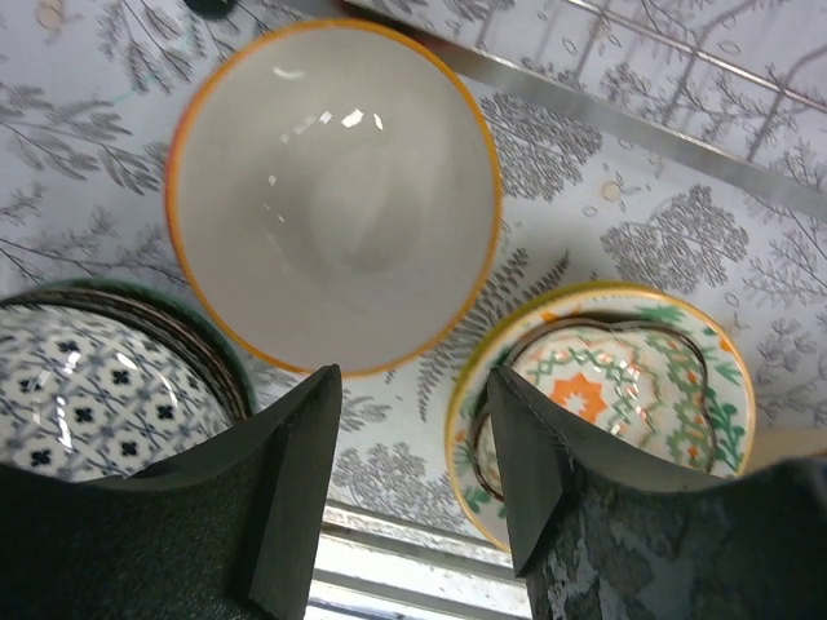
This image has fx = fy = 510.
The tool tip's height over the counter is four inches.
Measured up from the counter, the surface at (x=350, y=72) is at two inches.
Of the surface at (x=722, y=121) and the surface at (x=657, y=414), the surface at (x=722, y=121) is lower.
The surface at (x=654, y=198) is zero inches above the counter.
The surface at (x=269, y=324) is two inches above the counter.
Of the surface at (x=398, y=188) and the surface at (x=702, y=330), the surface at (x=398, y=188) is lower.
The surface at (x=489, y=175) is two inches above the counter.
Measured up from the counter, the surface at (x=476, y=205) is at two inches.
